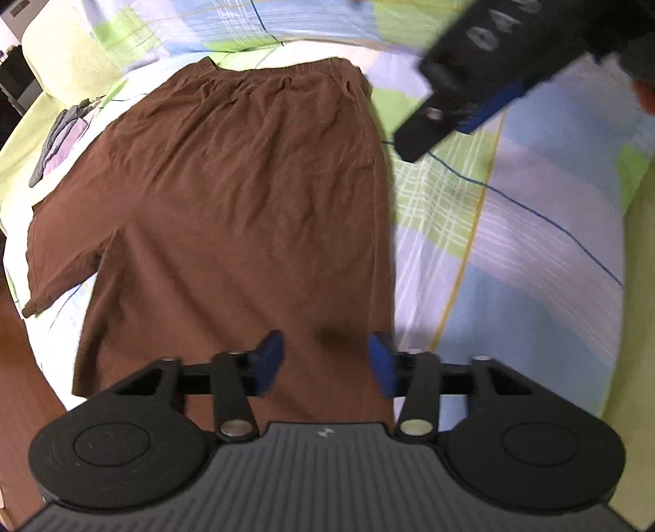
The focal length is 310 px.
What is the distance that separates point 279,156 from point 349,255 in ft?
0.397

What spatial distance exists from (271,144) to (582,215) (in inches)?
11.31

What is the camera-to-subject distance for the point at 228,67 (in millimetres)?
394

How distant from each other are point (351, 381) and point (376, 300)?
52mm

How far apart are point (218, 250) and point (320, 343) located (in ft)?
0.369

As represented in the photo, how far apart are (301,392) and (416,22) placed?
0.399m

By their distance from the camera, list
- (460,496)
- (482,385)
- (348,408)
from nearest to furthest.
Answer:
(460,496) < (482,385) < (348,408)

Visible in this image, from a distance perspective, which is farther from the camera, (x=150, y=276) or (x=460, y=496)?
(x=150, y=276)

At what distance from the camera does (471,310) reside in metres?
0.175

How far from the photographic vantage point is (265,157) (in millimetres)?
262

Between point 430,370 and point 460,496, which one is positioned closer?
point 460,496

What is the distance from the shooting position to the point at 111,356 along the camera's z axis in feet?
0.659

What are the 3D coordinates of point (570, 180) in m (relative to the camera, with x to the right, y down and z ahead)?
(0.210, -0.074, 0.195)

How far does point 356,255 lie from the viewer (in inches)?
8.40

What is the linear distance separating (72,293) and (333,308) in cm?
29.2

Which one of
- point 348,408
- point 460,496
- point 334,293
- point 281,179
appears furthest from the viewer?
point 281,179

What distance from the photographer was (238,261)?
226 millimetres

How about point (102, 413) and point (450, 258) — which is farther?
point (450, 258)

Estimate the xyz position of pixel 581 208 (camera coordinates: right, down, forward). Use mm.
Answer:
(209, -48, 184)

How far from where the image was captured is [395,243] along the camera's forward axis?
0.199 meters

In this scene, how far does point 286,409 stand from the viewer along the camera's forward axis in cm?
17.1

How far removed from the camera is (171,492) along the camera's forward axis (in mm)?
37

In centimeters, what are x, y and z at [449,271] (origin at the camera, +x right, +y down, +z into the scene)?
(7.7, 0.4, 18.6)
